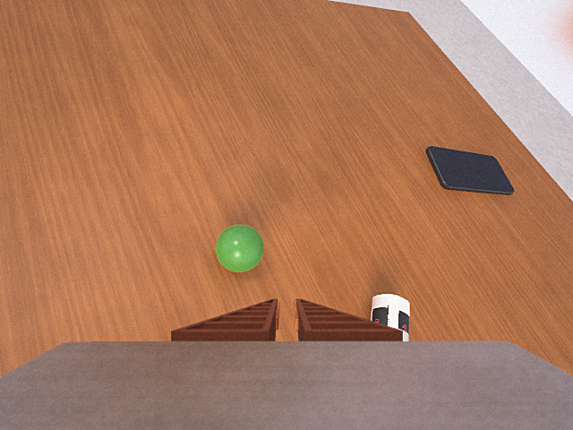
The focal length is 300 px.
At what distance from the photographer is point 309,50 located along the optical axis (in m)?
0.467

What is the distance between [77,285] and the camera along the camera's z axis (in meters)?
0.211

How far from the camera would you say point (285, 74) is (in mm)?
415

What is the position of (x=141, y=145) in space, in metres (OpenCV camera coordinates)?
(-0.139, -0.066, 0.282)

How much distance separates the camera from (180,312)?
0.742ft

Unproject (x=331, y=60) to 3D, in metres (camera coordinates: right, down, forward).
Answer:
(0.073, -0.249, 0.477)

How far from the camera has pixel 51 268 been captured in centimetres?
21.0

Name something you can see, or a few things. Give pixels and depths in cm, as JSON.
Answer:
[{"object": "phone", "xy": [468, 171], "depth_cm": 45.0}, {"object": "ball", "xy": [239, 248], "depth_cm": 22.7}]

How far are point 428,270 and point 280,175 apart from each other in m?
0.199

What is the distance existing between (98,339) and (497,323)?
393 millimetres

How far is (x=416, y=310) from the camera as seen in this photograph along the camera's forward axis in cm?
30.5

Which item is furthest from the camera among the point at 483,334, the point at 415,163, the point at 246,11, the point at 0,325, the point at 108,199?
the point at 246,11

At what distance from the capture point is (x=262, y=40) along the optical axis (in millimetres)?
435

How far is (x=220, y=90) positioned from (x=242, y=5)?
0.204 m

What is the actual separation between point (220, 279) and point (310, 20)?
19.07 inches

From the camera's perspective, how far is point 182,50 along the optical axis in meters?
0.364

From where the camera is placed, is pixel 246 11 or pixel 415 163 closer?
pixel 415 163

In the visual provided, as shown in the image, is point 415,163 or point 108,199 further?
point 415,163
